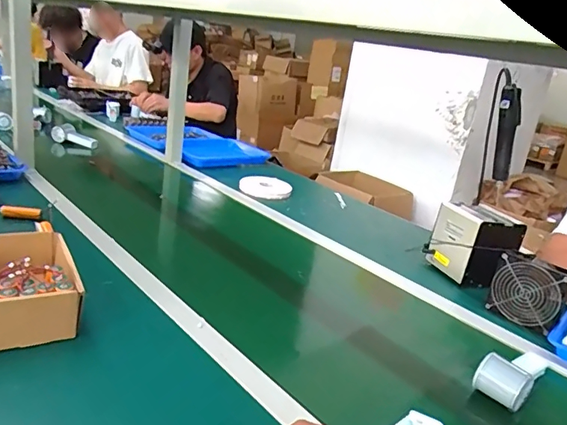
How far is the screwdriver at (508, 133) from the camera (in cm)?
102.6
